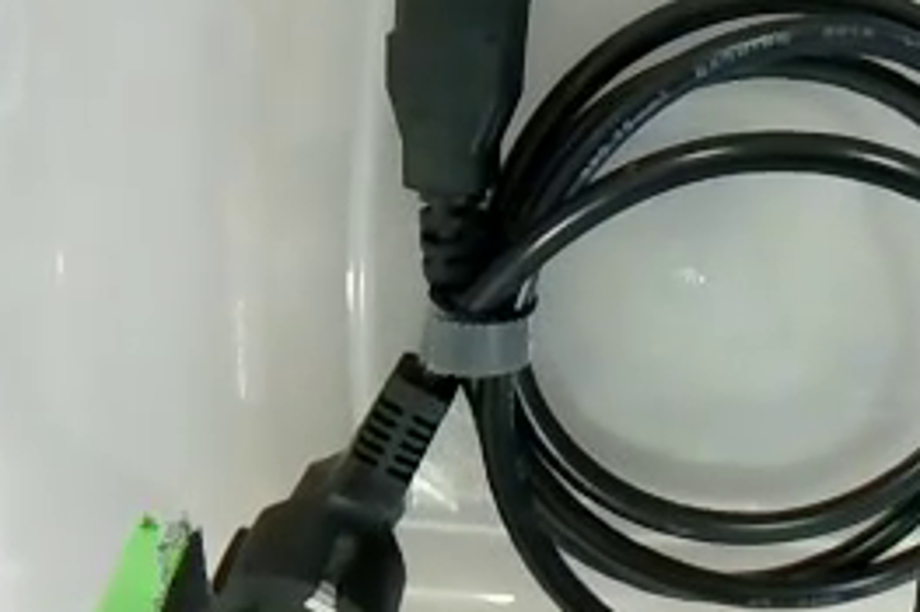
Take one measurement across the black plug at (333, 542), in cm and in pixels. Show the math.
Actual span: about 2.8 cm
Opposite edges: (255, 523), (401, 559)
Apparent span = sqrt((401 - 255)^2 + (559 - 523)^2) = 150 px
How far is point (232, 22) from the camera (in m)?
0.223
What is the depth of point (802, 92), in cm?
23.7
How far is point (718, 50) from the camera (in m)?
0.217
